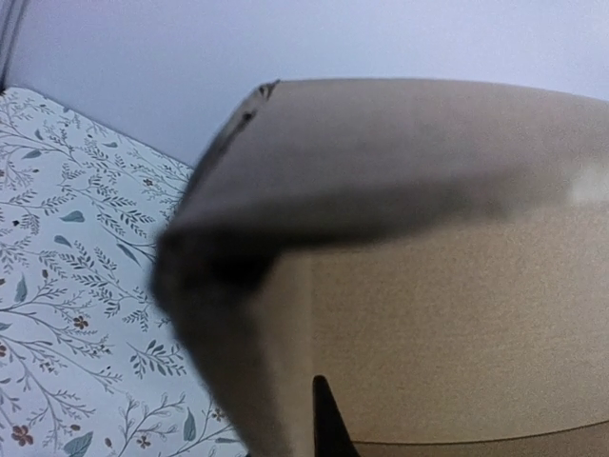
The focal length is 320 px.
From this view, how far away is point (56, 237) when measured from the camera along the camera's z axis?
0.947 feet

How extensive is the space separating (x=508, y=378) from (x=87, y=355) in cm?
31.9

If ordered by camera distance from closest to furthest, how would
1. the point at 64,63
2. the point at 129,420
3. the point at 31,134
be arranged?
the point at 129,420 < the point at 31,134 < the point at 64,63

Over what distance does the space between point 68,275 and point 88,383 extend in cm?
11.4

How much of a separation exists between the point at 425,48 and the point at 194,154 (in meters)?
0.432

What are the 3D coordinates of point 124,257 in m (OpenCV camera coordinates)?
(-0.207, 0.040, 0.340)

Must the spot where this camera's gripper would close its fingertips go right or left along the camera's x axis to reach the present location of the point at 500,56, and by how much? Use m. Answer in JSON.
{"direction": "right", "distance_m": 0.371}

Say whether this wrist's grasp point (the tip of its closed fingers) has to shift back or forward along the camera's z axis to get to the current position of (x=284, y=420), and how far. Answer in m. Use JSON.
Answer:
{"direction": "back", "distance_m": 0.022}

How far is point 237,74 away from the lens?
0.452m

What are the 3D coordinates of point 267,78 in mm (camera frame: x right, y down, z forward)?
(-52, -223, 465)

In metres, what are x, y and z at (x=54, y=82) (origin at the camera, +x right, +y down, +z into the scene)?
(-0.397, -0.227, 0.384)

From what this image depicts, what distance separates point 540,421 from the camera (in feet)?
0.345

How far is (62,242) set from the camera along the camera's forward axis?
0.291 metres

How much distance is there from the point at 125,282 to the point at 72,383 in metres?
0.132

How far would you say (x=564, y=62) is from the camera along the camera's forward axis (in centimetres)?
47.5

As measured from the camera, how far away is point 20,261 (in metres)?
0.241

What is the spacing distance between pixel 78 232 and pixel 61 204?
46 millimetres

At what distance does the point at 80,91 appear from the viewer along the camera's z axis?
0.409 metres

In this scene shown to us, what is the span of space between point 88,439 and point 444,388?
276mm

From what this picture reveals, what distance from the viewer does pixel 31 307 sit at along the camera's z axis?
225 mm

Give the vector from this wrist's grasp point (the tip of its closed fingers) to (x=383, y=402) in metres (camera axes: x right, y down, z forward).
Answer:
(0.028, 0.008, 0.005)

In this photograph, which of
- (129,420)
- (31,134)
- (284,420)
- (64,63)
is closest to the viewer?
(284,420)

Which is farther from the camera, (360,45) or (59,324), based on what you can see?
(360,45)

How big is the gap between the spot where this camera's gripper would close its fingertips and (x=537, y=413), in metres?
0.114

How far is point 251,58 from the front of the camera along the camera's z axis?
17.28 inches

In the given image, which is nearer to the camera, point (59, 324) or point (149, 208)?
point (59, 324)

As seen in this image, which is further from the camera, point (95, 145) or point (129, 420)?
point (95, 145)
